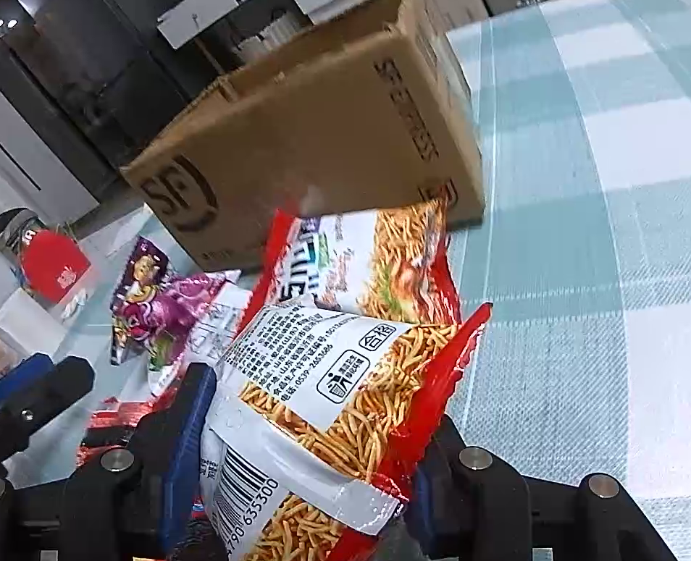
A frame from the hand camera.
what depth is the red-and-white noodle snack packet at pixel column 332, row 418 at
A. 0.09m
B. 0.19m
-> A
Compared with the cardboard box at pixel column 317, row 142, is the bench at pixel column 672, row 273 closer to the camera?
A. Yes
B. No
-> A
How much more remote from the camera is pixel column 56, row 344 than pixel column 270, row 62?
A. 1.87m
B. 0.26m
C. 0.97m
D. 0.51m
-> B
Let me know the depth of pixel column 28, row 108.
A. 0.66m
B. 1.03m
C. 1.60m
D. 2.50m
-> D
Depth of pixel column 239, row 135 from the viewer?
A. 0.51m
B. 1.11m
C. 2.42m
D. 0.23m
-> D
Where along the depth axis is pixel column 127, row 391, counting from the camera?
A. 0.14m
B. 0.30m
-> B
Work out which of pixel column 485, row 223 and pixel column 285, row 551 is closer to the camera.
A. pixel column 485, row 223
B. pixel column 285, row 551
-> B
